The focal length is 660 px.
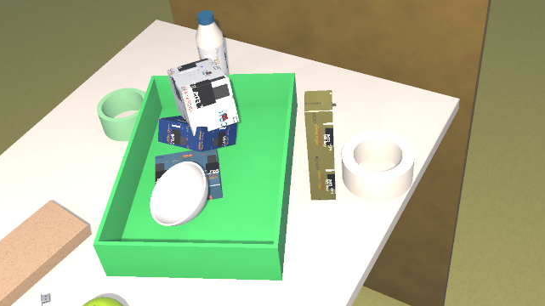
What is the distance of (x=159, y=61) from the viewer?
1.347 m

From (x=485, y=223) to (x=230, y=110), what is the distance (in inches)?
47.46

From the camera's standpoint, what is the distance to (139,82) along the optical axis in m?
1.304

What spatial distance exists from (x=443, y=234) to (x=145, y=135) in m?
0.775

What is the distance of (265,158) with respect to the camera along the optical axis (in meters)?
1.115

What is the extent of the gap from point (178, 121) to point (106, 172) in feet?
0.550

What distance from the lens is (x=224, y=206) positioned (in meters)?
1.046

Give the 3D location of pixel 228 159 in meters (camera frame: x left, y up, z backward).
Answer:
(0.075, -0.011, -1.122)

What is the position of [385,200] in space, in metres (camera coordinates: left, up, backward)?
(-0.174, -0.073, -1.028)

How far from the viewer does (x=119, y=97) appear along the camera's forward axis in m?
1.216

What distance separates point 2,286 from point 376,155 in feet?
1.990

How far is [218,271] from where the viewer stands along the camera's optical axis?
94.1cm

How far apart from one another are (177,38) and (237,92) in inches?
11.23

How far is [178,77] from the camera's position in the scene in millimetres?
1075

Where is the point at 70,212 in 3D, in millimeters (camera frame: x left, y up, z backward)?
(319, -94, -1038)

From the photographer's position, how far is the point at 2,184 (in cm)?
113.1

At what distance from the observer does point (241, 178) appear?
42.83 inches
